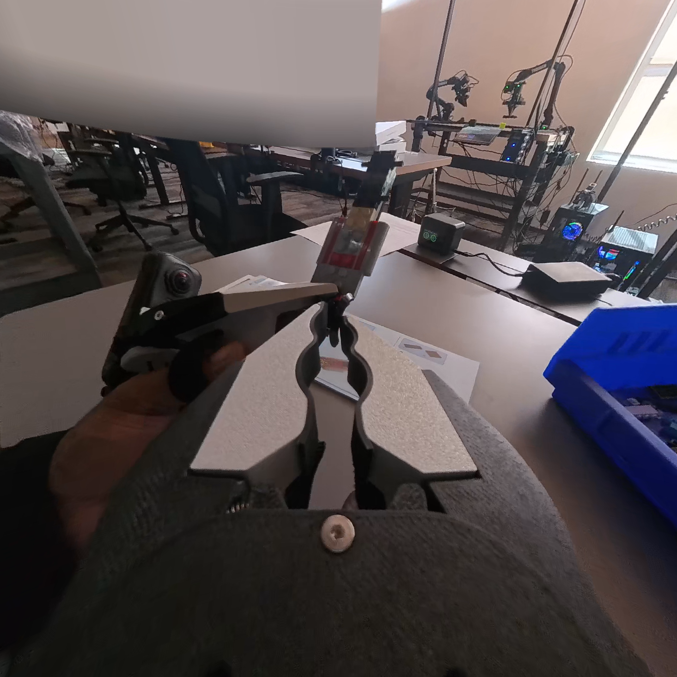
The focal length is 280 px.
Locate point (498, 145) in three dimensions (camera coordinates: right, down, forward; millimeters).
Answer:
(1730, -2093, 3079)

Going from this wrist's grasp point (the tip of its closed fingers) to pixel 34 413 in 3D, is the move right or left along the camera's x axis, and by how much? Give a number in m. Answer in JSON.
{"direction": "left", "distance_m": 0.271}

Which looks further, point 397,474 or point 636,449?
point 636,449

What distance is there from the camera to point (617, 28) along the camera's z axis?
2365mm

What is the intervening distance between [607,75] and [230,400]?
4.156 metres

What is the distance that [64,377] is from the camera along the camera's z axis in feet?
0.937

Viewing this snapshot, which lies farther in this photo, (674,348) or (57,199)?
(57,199)

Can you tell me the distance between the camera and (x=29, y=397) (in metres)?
0.266

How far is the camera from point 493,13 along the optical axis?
8.981 ft

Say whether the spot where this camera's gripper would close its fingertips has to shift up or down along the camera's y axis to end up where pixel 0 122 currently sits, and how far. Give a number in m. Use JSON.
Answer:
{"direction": "up", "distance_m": 0.756}

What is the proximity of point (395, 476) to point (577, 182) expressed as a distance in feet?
13.458

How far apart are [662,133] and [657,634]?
4024mm

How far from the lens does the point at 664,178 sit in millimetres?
2504

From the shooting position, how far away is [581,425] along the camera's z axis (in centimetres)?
26.2

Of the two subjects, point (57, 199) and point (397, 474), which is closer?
point (397, 474)

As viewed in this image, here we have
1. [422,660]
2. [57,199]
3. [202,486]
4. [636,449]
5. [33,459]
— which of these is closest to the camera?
[422,660]

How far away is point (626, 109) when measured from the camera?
2.554 metres

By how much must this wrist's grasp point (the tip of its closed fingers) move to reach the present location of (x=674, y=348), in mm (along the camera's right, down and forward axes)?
(334, 25, 129)

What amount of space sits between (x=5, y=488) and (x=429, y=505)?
233 mm

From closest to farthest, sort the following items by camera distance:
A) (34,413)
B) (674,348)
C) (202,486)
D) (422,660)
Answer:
1. (422,660)
2. (202,486)
3. (34,413)
4. (674,348)

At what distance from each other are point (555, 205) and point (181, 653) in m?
4.109

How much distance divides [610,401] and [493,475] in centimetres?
24.7

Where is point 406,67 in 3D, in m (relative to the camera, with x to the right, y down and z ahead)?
(0.817, -3.284, 3.438)

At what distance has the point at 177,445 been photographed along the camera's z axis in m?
0.069

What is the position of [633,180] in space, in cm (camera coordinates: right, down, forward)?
(272.0, -145.5, 262.0)

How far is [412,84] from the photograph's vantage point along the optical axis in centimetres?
347.3

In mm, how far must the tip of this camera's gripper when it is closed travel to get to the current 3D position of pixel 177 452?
102
